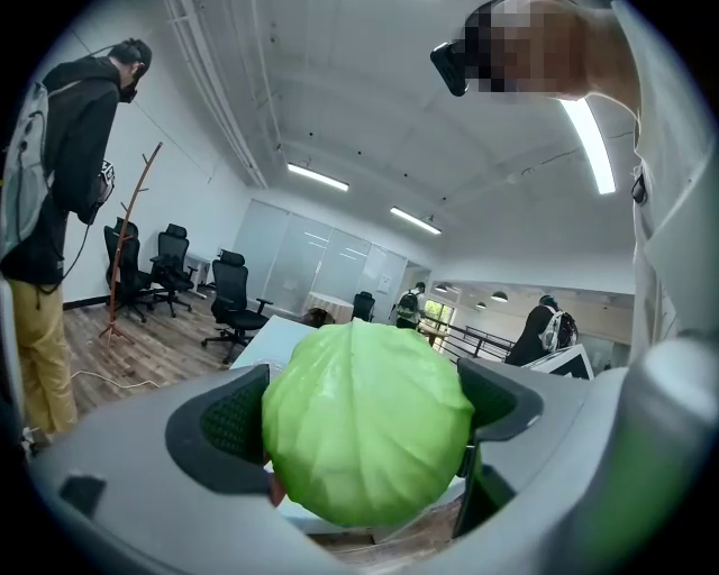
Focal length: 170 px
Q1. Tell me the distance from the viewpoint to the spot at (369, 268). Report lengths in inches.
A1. ~169.0 inches.

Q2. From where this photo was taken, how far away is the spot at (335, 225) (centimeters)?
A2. ~400.3 centimeters.

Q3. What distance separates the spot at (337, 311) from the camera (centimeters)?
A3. ~306.5 centimeters.

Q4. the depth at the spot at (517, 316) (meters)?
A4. ~3.650 meters.

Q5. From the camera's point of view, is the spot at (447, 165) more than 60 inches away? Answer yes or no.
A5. Yes.

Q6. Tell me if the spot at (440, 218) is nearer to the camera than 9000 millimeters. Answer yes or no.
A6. Yes.

